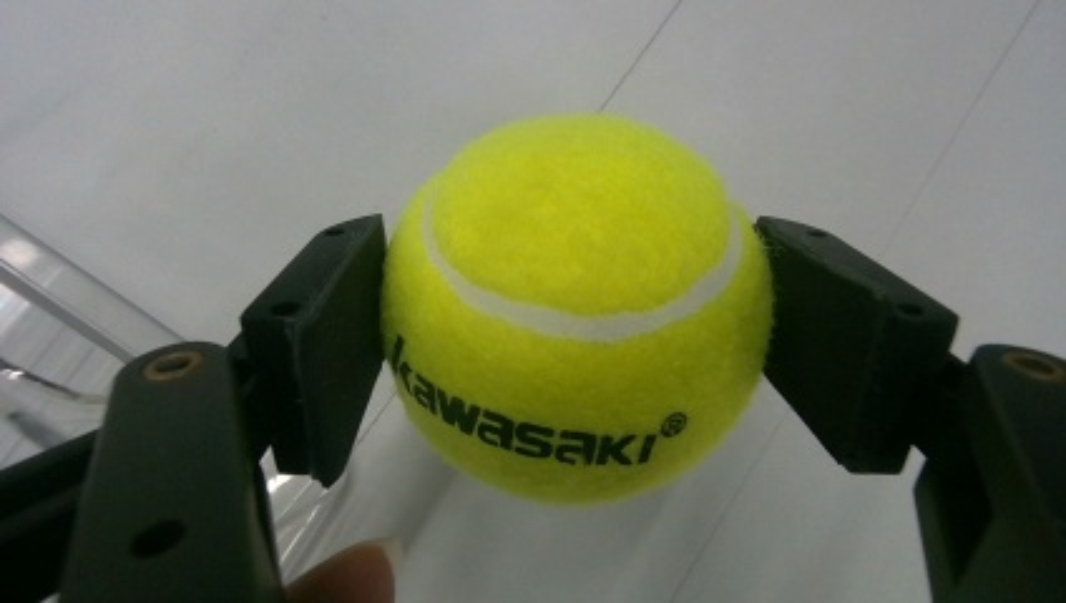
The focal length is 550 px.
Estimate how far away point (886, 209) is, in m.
0.159
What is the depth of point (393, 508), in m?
0.142
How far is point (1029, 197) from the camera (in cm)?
16.1
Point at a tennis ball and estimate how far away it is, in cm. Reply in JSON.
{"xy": [574, 295], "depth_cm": 8.1}
